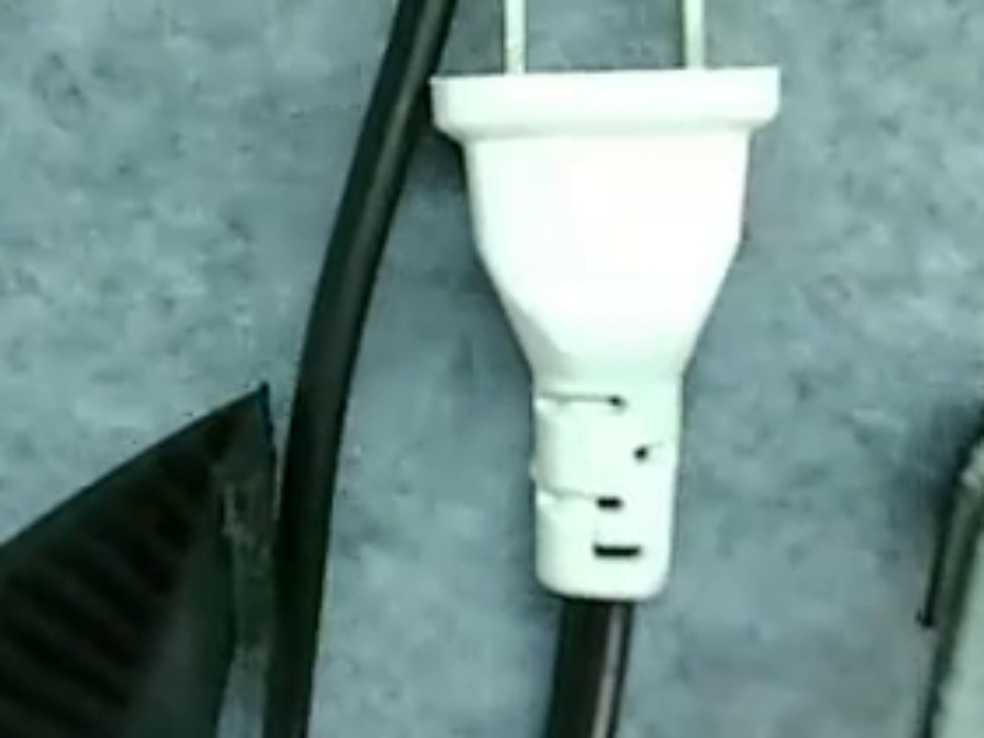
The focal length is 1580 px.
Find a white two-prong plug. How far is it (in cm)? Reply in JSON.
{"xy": [607, 176], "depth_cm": 11.9}
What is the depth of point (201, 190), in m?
0.136
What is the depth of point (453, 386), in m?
0.135
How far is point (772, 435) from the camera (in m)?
0.132
